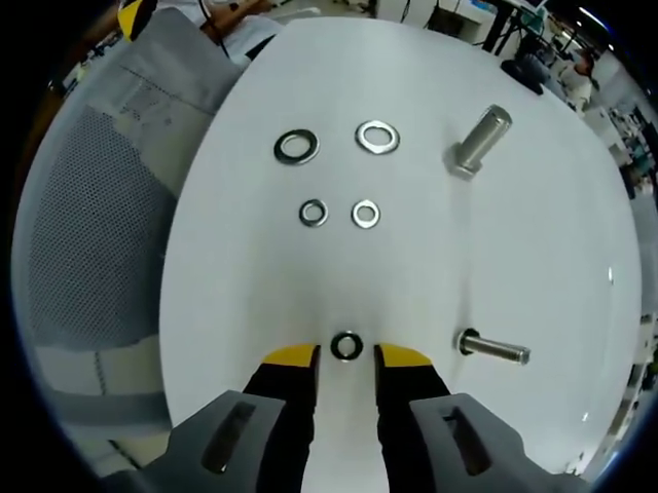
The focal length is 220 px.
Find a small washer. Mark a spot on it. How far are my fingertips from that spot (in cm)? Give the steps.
Where the fingertips would meet: at (344, 347), depth ≈ 12.5 cm
Small washer: at (366, 204), depth ≈ 14.1 cm
Forward = object depth − fingertip depth = 14.1 − 12.5 = 1.6 cm
Right of the fingertips ≈ 1.5 cm
Down from the fingertips ≈ -9.1 cm
Total distance = √(forward² + right² + down²) = √(1.6² + 1.5² + (-9.1)²) = 9.4 cm
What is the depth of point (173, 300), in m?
0.127
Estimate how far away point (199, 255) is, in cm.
13.4
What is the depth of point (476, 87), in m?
0.182
